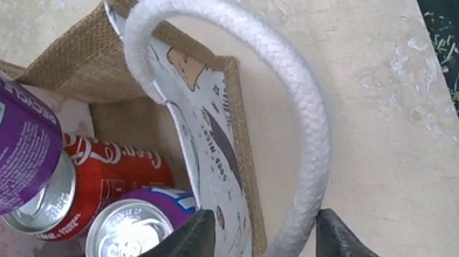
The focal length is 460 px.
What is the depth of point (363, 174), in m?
0.331
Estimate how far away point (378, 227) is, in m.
0.325
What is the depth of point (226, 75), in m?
0.355
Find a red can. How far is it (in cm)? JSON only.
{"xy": [101, 171], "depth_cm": 26.6}
